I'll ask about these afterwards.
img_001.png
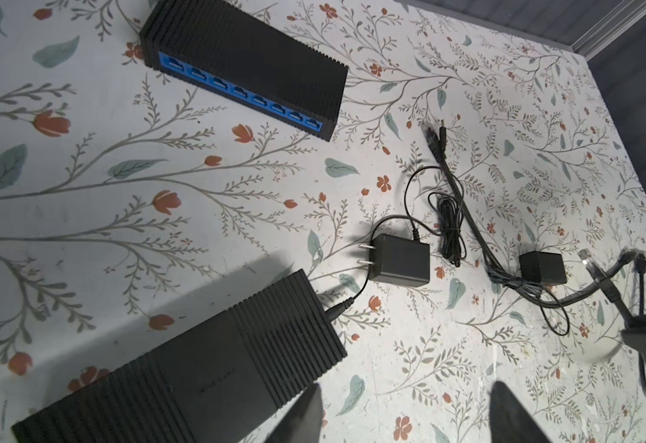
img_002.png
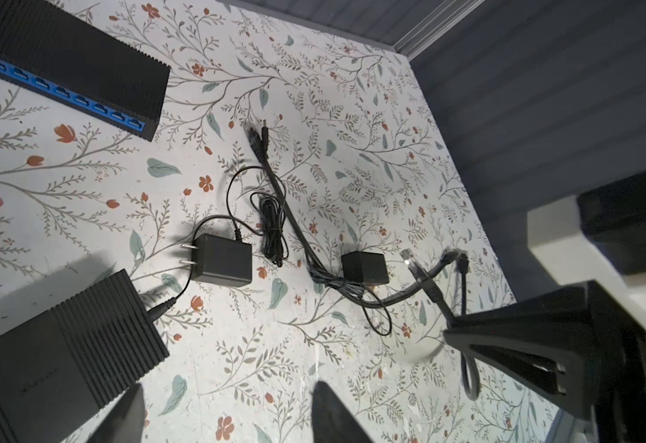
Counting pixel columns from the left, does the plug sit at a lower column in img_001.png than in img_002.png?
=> no
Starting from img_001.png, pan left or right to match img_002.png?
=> right
